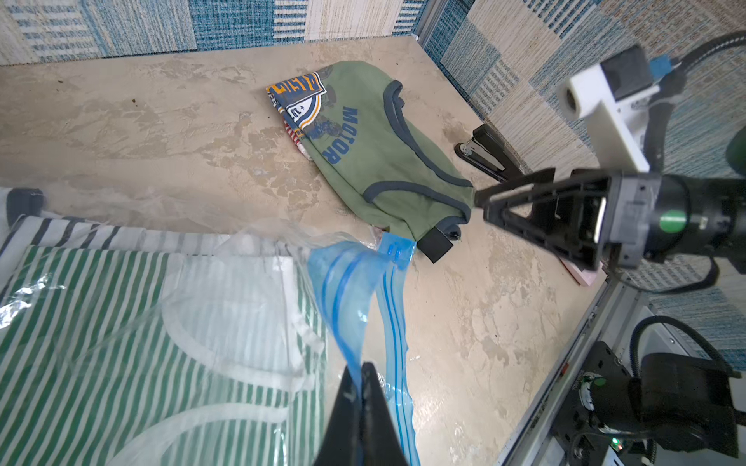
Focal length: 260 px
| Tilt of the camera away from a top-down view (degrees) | 33 |
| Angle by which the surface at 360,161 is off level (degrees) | 7 |
